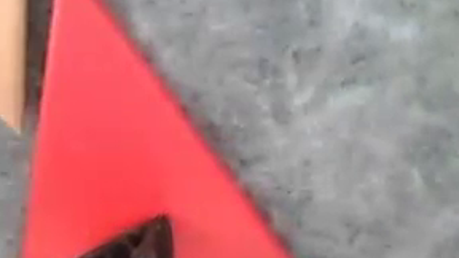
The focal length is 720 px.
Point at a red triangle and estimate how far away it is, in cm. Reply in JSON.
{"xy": [115, 163], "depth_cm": 11.5}
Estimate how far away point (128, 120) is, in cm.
11.2
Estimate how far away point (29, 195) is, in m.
0.117
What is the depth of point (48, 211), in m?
0.118
